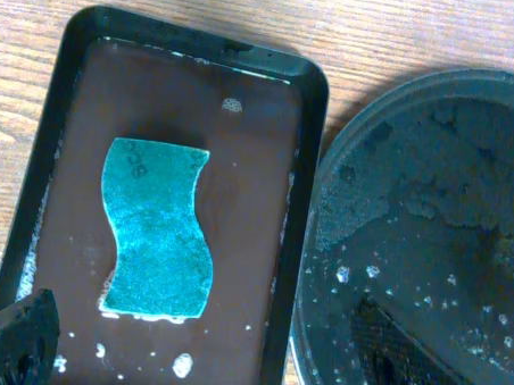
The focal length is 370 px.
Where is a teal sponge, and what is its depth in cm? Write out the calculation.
Position in the image: (159, 228)
Opposite edges: (156, 319), (157, 142)
Size in pixels = √((157 - 156)² + (319 - 142)²) = 177 px
Physical size ≈ 11.7 cm
Depth = focal length · physical size / size in pixels = 370 · 11.7 / 177 = 24.5 cm
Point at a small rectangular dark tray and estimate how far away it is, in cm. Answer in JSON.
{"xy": [80, 113], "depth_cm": 26.9}
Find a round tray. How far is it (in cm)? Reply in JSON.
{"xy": [431, 181], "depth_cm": 30.1}
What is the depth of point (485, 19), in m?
0.34
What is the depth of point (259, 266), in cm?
27.5
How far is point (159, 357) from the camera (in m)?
0.26
